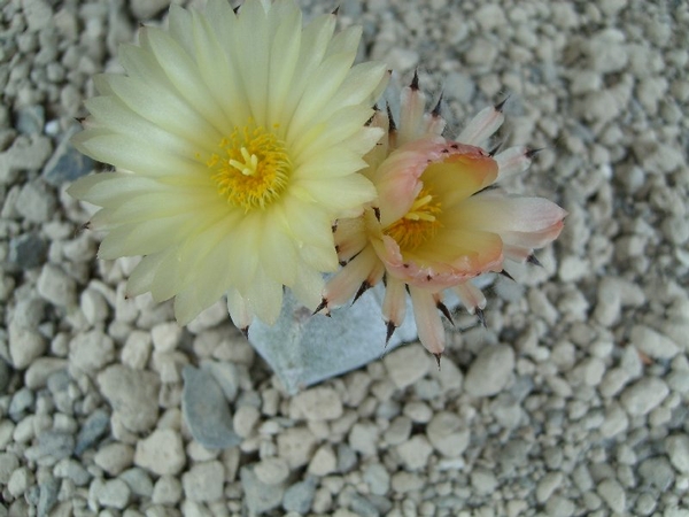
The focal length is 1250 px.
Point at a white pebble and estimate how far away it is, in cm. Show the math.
Location: (317, 404)
Opposite edges: (289, 408), (341, 403)
Apparent span = √((341 - 289)² + (408 - 403)²) = 52 px
True span ≈ 1.1 cm
Depth = focal length × true span / apparent span = 1250 × 1.1 / 52 = 26.4 cm
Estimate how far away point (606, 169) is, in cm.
27.7
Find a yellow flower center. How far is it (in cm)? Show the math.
Location: (250, 167)
Opposite edges: (247, 210), (253, 122)
Apparent span = √((253 - 247)² + (210 - 122)²) = 88 px
True span ≈ 1.4 cm
Depth = focal length × true span / apparent span = 1250 × 1.4 / 88 = 19.9 cm
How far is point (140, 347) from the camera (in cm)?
26.0
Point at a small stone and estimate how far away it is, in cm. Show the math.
Location: (207, 410)
Opposite edges: (187, 365), (223, 448)
Apparent span = √((223 - 187)² + (448 - 365)²) = 90 px
True span ≈ 1.8 cm
Depth = focal length × true span / apparent span = 1250 × 1.8 / 90 = 25.0 cm
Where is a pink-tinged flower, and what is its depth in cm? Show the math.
Location: (436, 218)
Opposite edges: (388, 338), (501, 106)
Apparent span = √((501 - 388)² + (338 - 106)²) = 258 px
True span ≈ 3.9 cm
Depth = focal length × true span / apparent span = 1250 × 3.9 / 258 = 18.9 cm
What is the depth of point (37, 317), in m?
0.263
